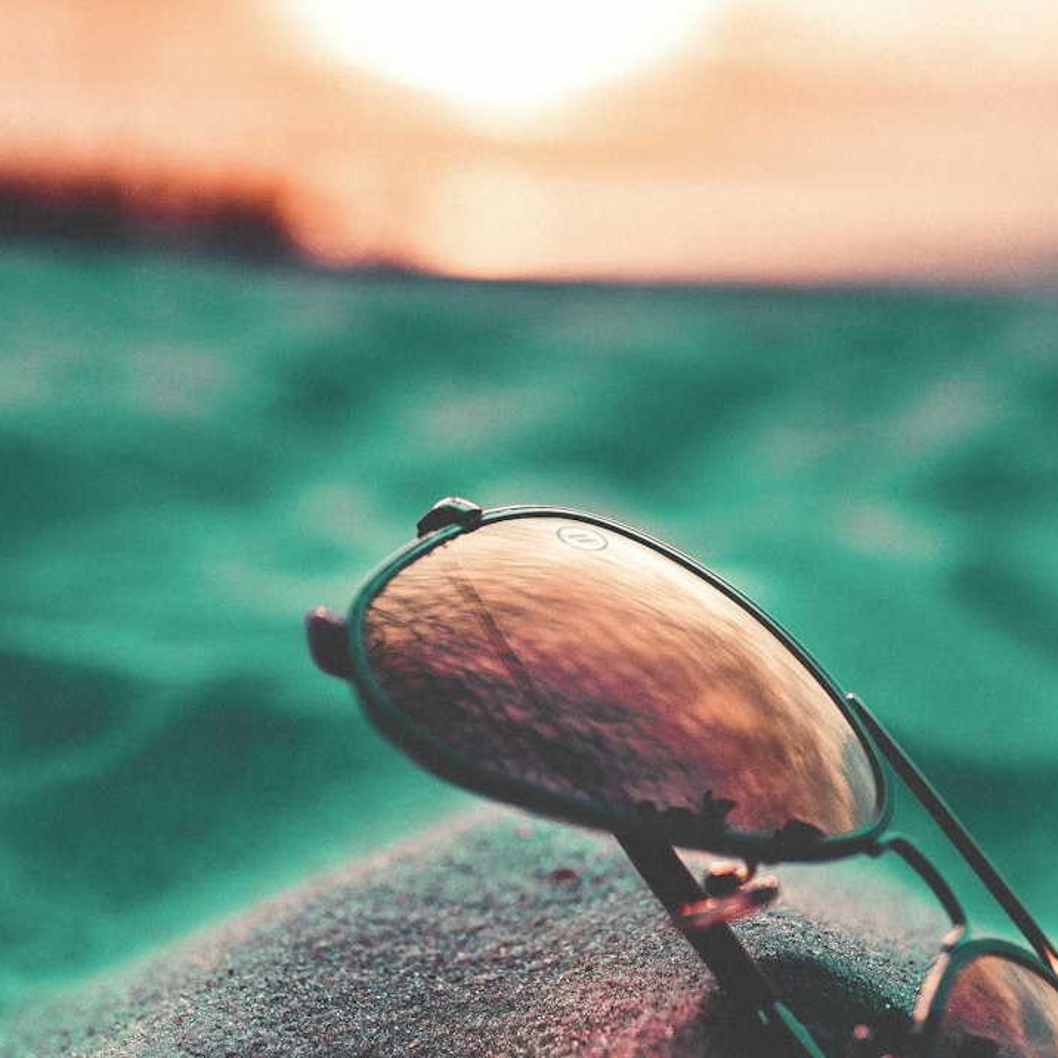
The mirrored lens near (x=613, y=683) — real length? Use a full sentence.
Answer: In the real world, the longest dimension of the mirrored lens near (x=613, y=683) is about 2.3 inches.
